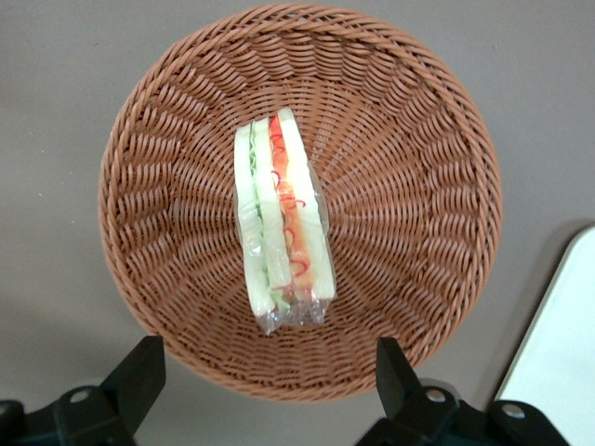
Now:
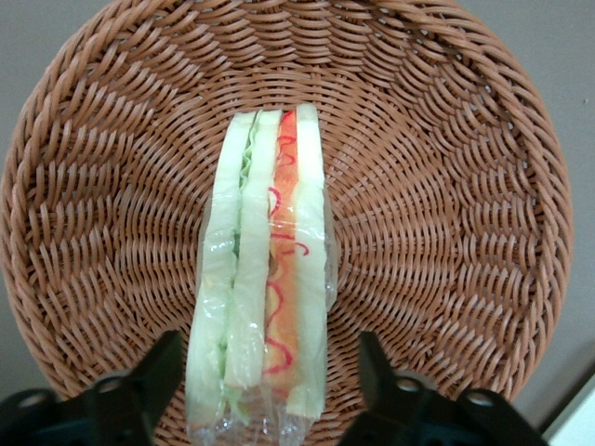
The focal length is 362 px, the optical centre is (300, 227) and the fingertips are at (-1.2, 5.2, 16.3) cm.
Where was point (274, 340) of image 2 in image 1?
[295, 260]
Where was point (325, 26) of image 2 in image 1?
[282, 52]
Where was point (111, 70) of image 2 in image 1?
[149, 122]
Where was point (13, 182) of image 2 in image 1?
[106, 213]
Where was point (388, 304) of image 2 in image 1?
[383, 238]
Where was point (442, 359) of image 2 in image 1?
[434, 268]
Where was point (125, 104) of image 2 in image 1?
[162, 142]
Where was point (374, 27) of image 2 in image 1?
[315, 44]
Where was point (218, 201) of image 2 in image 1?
[240, 188]
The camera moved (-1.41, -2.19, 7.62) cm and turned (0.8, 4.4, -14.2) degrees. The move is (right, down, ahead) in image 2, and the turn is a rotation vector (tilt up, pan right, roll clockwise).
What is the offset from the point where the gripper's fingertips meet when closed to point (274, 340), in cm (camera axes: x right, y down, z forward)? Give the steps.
Same point in image 1: (295, 260)
Lens distortion: small
Without the rotation = (295, 260) rotated by (-0.8, -4.4, 14.2) degrees = (259, 260)
Parallax in y = 260 - 340 = -80 px
Pixels from centre = 260 - 227 = 33 px
Depth = (focal length * move down - pixels from centre * move ahead) / parallax = (362 * (-2.19) - 33 * 7.62) / (-80) = (-792.78 - 251.46) / (-80) = -1044.24 / (-80) = 13.1 cm
Right of the camera = (x - centre x) * depth / focal length = (274 - 300) * 13.1 / 362 = -0.9 cm
Down from the camera = (y - centre y) * depth / focal length = (340 - 227) * 13.1 / 362 = 4.1 cm
From the fingertips = (right, down, depth) - fingertips = (-0.9, 4.1, 13.1) - (-1.2, 5.2, 16.3) = (0.3, -1.1, -3.2) cm
Between the fingers? maybe
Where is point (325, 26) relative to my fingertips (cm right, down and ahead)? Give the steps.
Same point in image 1: (282, 52)
Lens distortion: small
Without the rotation = (282, 52) rotated by (-0.8, -4.4, 14.2) degrees = (297, 55)
Parallax in y = 55 - 26 = 29 px
Pixels from centre = 55 - 227 = -172 px
Depth = (focal length * move down - pixels from centre * move ahead) / parallax = (362 * (-2.19) - (-172) * 7.62) / 29 = (-792.78 - (-1310.64)) / 29 = 517.86 / 29 = 17.9 cm
Right of the camera = (x - centre x) * depth / focal length = (325 - 300) * 17.9 / 362 = 1.2 cm
Down from the camera = (y - centre y) * depth / focal length = (26 - 227) * 17.9 / 362 = -9.9 cm
From the fingertips = (right, down, depth) - fingertips = (1.2, -9.9, 17.9) - (-1.2, 5.2, 16.3) = (2.4, -15.1, 1.6) cm
Between the fingers? no
